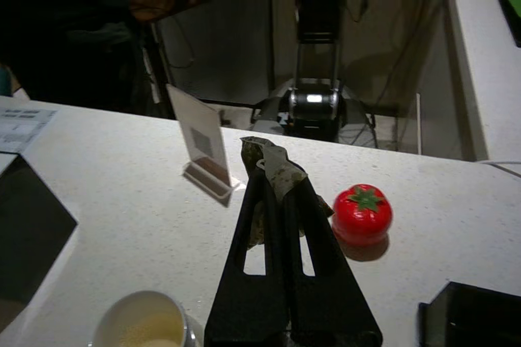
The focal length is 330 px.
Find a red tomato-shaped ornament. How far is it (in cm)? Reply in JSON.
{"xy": [362, 213], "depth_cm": 40.7}
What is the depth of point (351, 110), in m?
1.580
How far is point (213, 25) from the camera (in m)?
1.576
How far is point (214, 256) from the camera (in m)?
0.460
